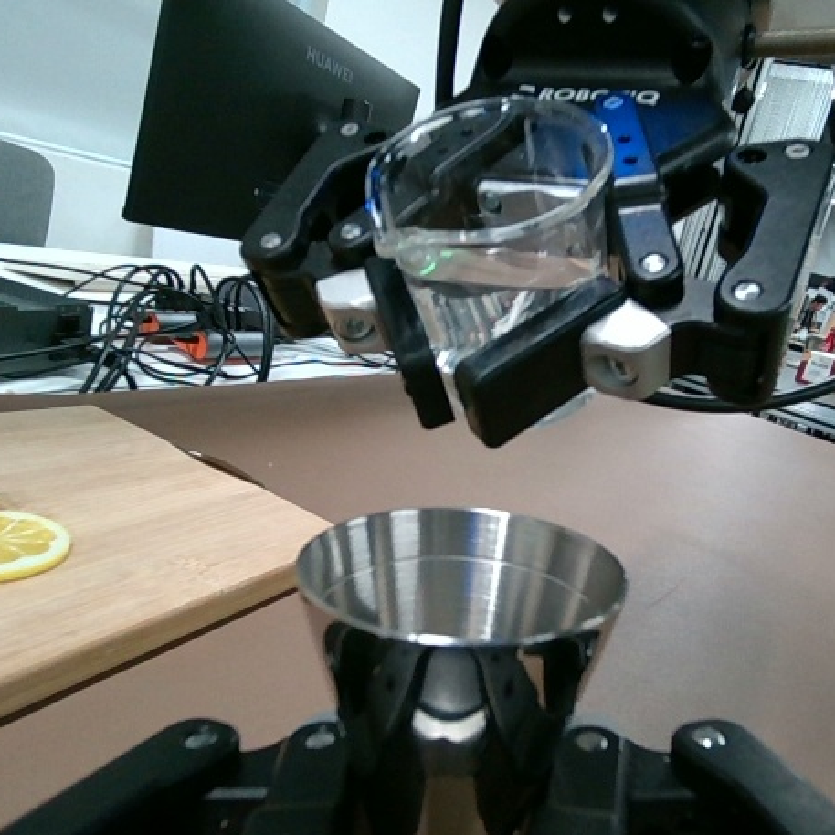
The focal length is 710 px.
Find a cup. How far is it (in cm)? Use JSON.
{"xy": [486, 203], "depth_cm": 17.7}
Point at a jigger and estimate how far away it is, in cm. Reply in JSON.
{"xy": [461, 623], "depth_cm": 11.6}
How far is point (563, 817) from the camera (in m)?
0.09
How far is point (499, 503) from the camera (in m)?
0.54
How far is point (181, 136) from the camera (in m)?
0.84
